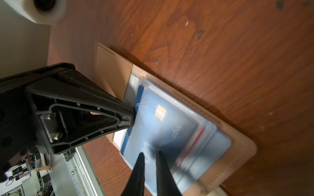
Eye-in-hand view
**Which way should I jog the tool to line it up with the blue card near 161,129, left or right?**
right

